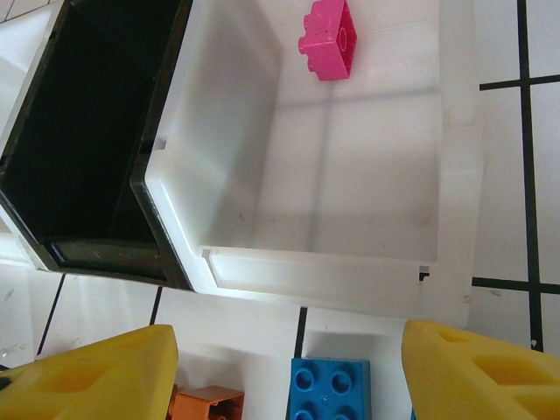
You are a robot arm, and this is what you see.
In order to align with the blue lego @ x=331, y=389, should the arm translate left or right? Use a full sentence.
Relative to the end effector, the blue lego @ x=331, y=389 falls on the right.
In order to align with the pink brick, should the arm translate left or right? Use a full sentence.
Relative to the end effector, the pink brick falls on the right.
In order to align with the white container @ x=302, y=190, should the arm translate left or right? Use a full sentence.
Relative to the end effector, the white container @ x=302, y=190 falls on the right.
wrist view, how much up or down to line the jaws with the blue lego @ x=331, y=389 (metres)? Use a full sentence.
In the gripper frame, the blue lego @ x=331, y=389's up/down displacement from the approach line is 0.057 m down.
how much further forward from the fingertips to the white container @ x=302, y=190
Measure in metres. Use a full sentence.
Only counting the approach direction, the white container @ x=302, y=190 is forward of the fingertip plane by 0.115 m.
Robot, how far up or down in your own frame do you need to shift to line up with the pink brick (metres)? Use a full sentence.
Looking through the wrist camera, the vertical separation between the gripper's forward line and the pink brick is 0.073 m up.
